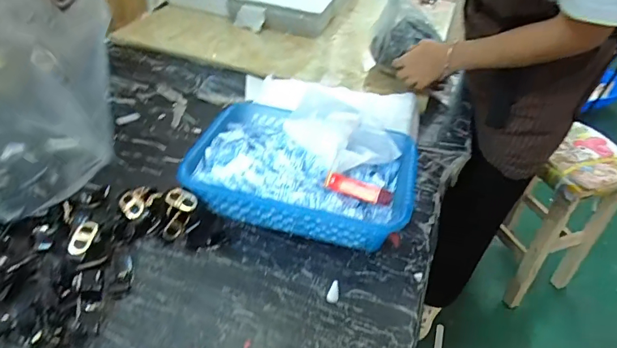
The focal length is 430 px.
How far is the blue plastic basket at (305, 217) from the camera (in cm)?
67.5
